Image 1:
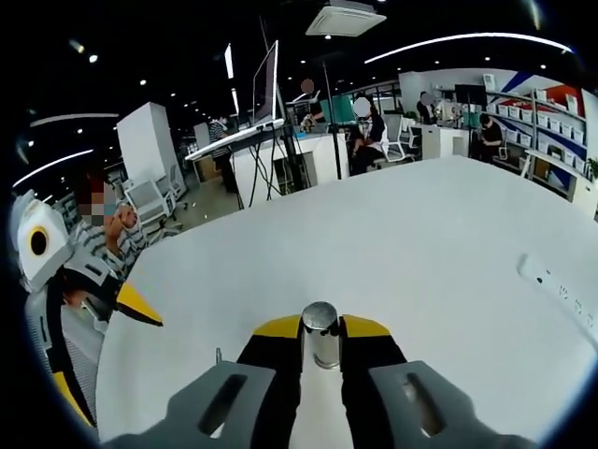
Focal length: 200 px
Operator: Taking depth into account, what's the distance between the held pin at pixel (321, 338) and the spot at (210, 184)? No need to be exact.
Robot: 503 cm
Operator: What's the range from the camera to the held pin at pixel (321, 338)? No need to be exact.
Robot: 10 cm
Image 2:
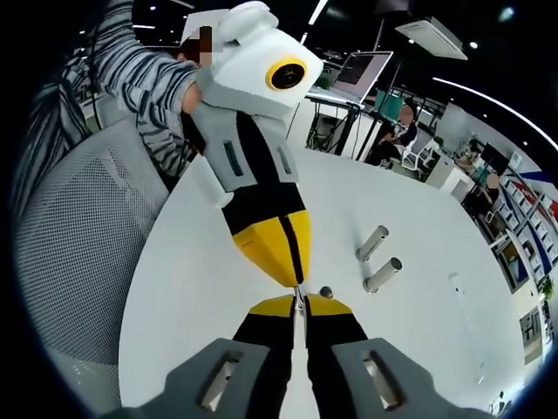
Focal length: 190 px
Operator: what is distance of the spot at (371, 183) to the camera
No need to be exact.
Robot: 47 cm
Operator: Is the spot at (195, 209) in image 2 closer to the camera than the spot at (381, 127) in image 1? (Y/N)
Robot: Y
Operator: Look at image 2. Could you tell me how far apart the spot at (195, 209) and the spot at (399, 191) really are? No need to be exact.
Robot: 55 cm
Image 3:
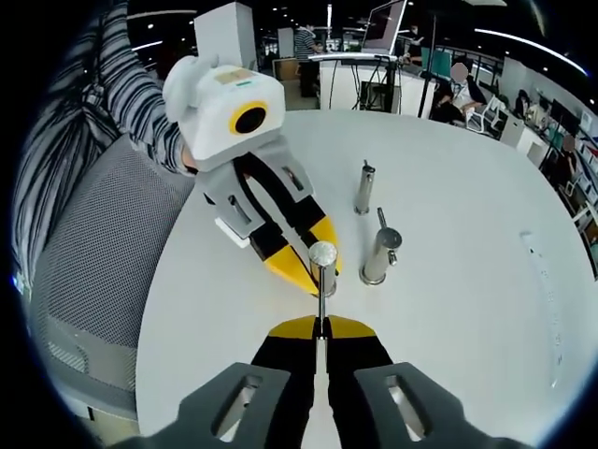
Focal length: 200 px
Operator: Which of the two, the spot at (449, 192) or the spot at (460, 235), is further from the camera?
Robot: the spot at (449, 192)
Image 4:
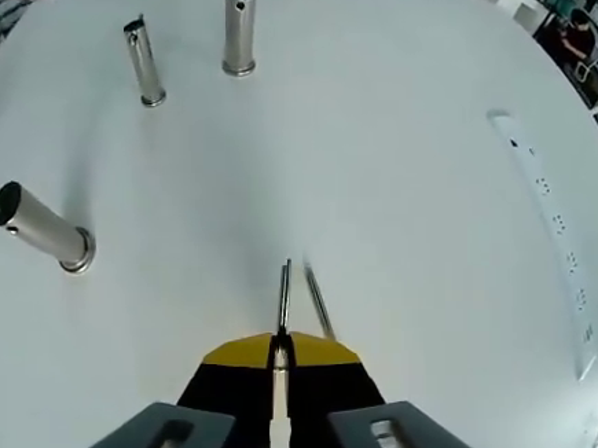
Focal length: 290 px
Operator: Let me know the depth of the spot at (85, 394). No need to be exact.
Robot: 10 cm
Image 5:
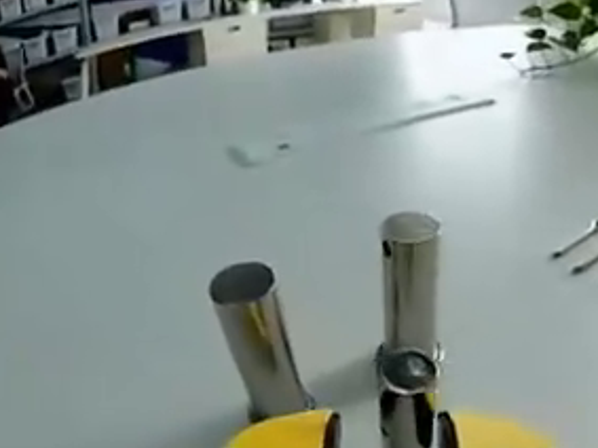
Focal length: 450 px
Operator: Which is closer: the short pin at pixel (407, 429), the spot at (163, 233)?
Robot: the short pin at pixel (407, 429)
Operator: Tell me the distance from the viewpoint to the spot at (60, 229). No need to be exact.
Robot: 32 cm
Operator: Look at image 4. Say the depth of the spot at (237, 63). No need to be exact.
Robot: 18 cm
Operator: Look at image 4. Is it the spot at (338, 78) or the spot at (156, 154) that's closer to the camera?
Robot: the spot at (156, 154)
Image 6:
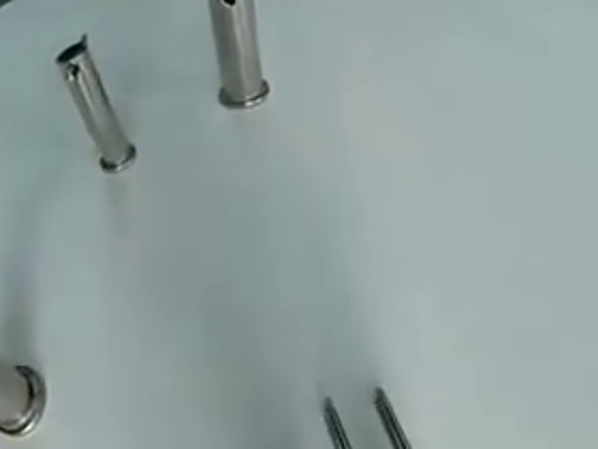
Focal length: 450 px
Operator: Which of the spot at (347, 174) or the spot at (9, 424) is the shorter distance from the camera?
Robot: the spot at (9, 424)
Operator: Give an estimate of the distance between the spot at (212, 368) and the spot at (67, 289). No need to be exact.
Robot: 7 cm
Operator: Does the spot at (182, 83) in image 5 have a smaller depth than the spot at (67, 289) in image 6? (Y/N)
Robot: N
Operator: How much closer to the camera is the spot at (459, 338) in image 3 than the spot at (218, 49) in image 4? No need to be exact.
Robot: 7 cm
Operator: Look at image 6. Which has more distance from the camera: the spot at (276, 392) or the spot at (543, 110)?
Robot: the spot at (543, 110)
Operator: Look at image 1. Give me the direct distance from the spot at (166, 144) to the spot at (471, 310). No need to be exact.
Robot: 476 cm
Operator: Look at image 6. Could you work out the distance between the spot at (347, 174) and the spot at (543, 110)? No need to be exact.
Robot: 12 cm
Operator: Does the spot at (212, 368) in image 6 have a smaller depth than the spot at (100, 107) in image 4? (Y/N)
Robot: Y
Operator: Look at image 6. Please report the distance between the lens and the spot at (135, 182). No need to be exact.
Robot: 19 cm
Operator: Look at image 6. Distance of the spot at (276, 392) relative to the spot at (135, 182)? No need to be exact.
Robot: 11 cm
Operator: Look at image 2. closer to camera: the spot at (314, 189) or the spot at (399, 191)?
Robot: the spot at (314, 189)
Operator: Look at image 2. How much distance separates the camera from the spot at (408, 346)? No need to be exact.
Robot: 17 cm
